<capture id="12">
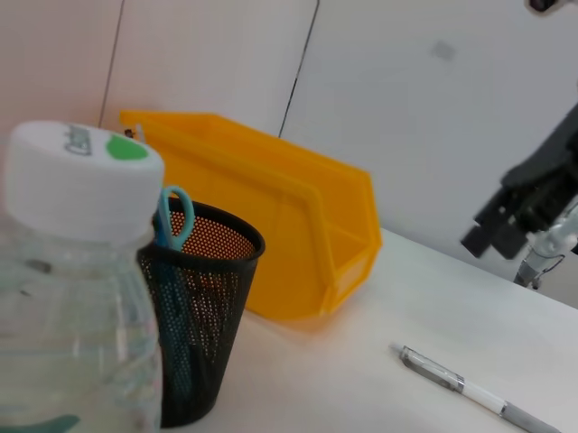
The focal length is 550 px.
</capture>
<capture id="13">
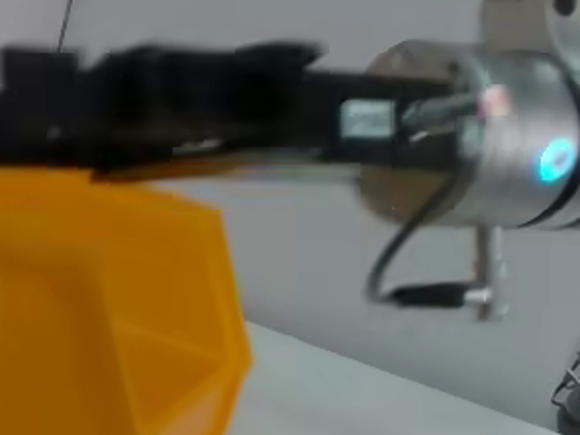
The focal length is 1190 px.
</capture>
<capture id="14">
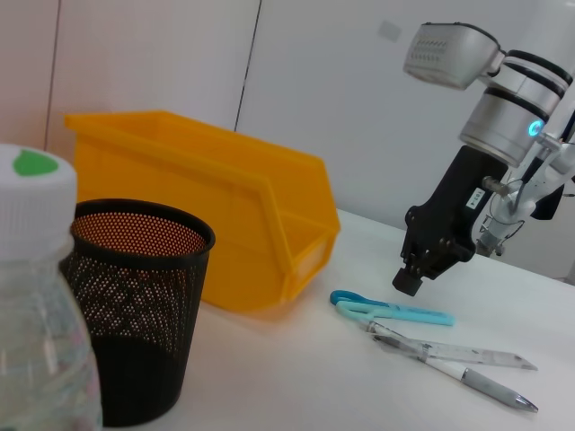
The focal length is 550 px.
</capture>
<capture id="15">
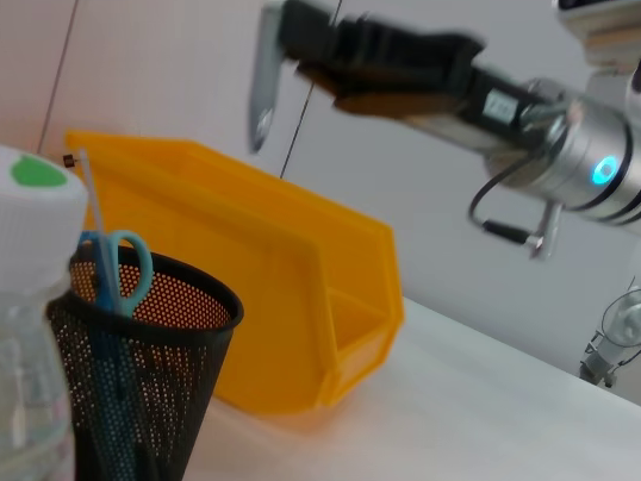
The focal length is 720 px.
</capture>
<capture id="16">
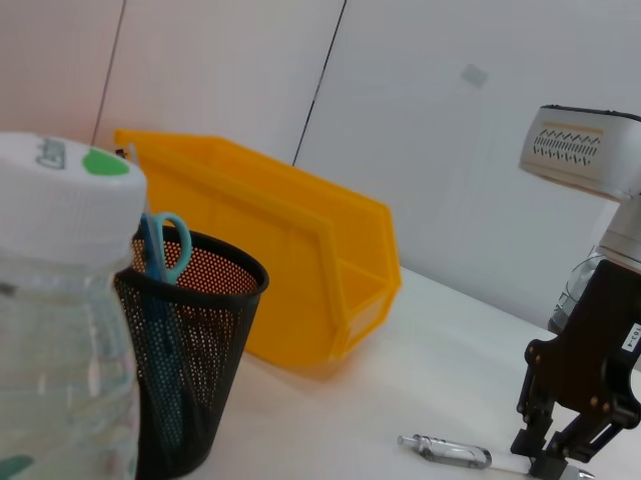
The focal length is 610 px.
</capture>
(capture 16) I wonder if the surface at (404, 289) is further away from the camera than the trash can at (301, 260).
Yes.
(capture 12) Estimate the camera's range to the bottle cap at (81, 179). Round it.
0.11 m.
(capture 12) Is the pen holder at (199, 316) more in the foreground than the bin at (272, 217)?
Yes.
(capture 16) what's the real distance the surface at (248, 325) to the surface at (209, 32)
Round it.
0.38 m.
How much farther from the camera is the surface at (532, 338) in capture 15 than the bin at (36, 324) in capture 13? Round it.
0.41 m.
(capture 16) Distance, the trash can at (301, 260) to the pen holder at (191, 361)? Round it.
0.13 m.
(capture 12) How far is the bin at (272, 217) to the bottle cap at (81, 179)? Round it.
0.31 m.
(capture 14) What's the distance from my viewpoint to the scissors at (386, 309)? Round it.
0.51 m.
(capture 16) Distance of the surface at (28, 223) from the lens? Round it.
0.11 m.
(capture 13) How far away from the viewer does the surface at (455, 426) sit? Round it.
0.73 m.
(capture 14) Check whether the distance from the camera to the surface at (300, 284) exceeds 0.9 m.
No.
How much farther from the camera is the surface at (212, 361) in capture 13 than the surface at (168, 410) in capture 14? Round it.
0.19 m.
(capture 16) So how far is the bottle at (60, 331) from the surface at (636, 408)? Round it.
0.34 m.
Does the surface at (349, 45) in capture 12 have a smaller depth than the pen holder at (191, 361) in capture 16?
No.
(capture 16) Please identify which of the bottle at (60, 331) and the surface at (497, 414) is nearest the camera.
The bottle at (60, 331).
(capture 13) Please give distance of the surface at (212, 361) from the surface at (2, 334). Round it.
0.13 m.
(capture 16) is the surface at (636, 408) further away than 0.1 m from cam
Yes.
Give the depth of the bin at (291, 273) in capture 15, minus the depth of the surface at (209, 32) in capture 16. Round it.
-0.18 m.
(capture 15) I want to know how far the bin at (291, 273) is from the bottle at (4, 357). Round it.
0.28 m.
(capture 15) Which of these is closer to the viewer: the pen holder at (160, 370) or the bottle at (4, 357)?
The bottle.
